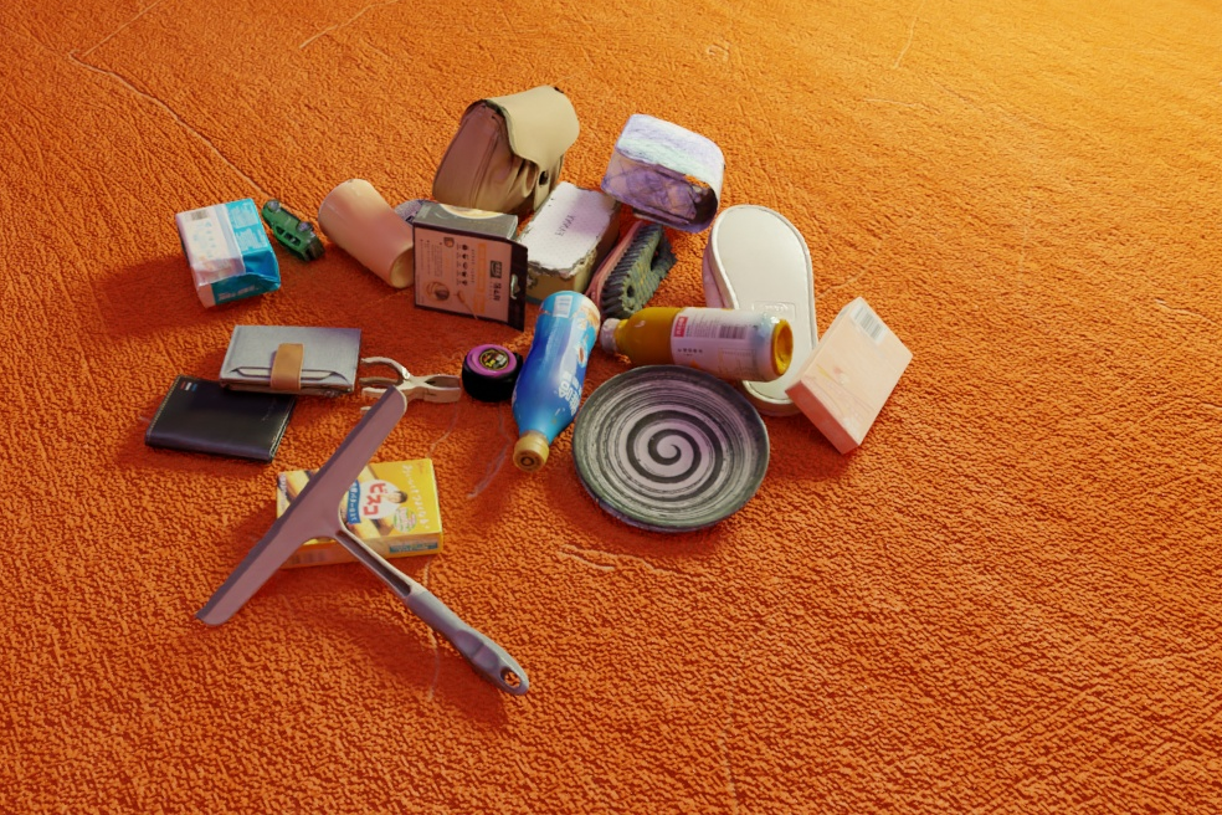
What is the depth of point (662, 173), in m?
1.28
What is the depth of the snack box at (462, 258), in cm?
118.8
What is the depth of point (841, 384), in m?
1.10
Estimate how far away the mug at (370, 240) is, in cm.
126.3
